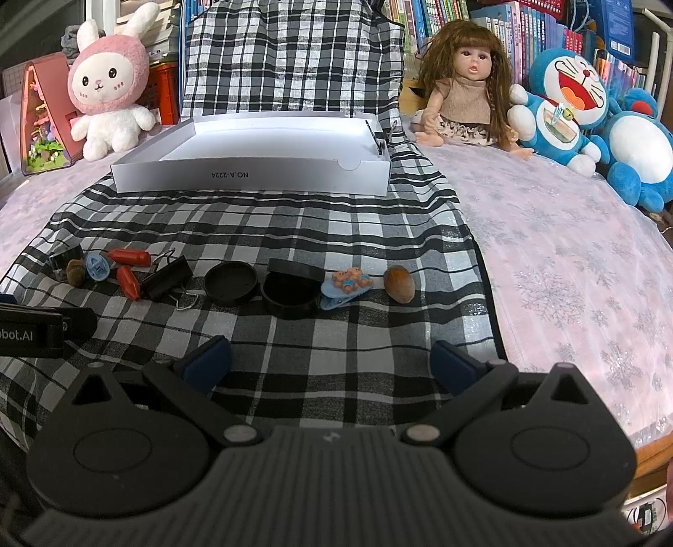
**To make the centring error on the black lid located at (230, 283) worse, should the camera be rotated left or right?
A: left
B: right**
B

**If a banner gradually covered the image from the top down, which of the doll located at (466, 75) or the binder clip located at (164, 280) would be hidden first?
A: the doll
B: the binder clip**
A

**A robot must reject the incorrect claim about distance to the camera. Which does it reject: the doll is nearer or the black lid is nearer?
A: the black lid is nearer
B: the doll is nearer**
B

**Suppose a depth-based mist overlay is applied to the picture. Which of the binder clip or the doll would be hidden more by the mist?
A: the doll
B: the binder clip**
A

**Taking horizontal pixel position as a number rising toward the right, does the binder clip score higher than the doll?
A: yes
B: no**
B

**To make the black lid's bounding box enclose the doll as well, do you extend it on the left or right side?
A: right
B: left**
A

